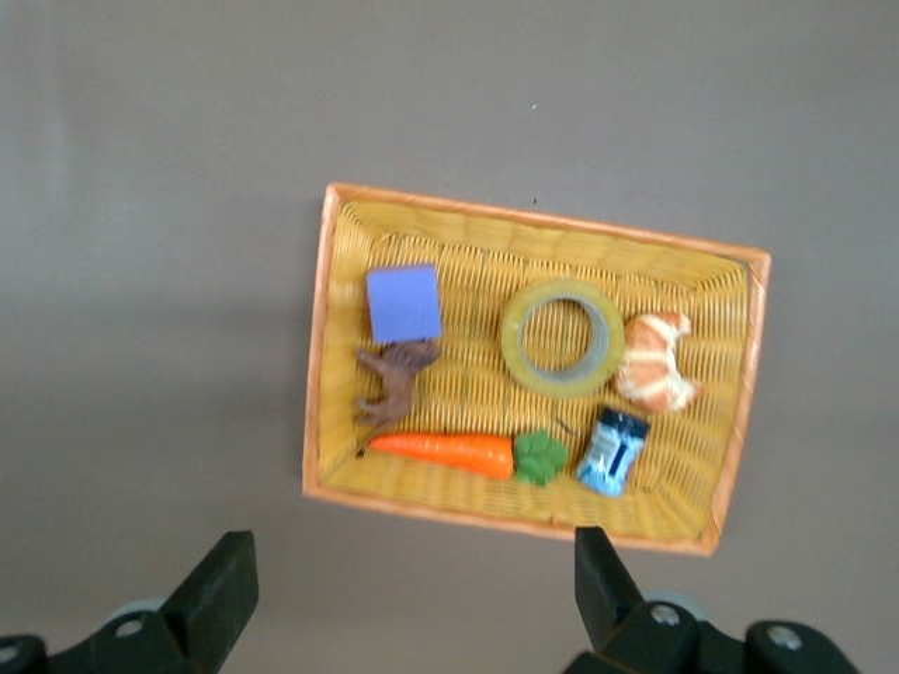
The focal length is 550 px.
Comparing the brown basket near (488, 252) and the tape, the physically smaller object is the tape.
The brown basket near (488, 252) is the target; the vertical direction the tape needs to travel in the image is up.
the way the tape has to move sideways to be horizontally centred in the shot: left.
